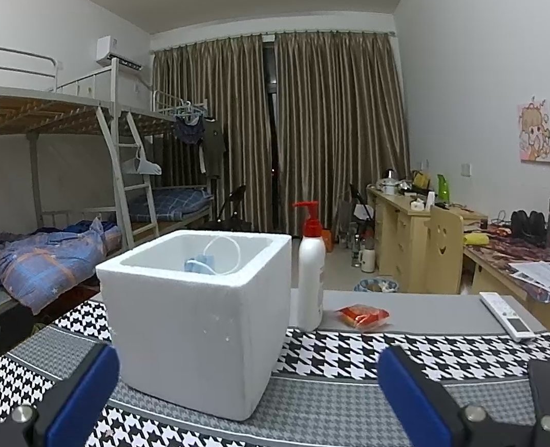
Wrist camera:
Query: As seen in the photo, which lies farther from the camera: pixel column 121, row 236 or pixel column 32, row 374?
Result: pixel column 121, row 236
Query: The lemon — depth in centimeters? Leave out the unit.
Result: not in the image
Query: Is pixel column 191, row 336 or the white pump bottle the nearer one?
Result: pixel column 191, row 336
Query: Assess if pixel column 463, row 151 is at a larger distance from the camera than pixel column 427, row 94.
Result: no
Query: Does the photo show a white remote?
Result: yes
